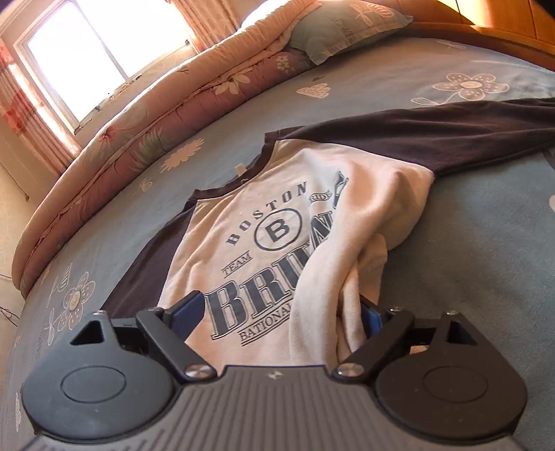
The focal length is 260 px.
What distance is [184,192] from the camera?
0.491 meters

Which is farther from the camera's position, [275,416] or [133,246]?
[133,246]

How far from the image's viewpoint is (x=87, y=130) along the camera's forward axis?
1.800 meters

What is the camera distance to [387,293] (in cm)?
19.1

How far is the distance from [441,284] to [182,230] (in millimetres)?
361

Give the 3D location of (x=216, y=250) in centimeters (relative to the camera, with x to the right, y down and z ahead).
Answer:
(-7.5, 2.1, 32.7)

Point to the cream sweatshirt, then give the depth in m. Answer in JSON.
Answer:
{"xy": [277, 222], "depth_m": 0.309}

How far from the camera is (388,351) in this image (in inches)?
2.64

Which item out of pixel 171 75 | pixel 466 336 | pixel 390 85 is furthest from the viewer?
pixel 171 75

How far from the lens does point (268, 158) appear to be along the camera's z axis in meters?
0.397

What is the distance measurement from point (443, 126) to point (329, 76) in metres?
0.426

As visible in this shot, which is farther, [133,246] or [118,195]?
[118,195]

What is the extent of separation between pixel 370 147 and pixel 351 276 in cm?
23.6

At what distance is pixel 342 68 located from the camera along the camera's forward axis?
1.953 feet

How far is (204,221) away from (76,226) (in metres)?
0.777

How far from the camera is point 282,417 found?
0.151 ft

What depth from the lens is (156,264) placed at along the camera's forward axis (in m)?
0.366

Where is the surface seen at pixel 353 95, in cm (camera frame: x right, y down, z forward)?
(15.9, -28.2, 45.4)
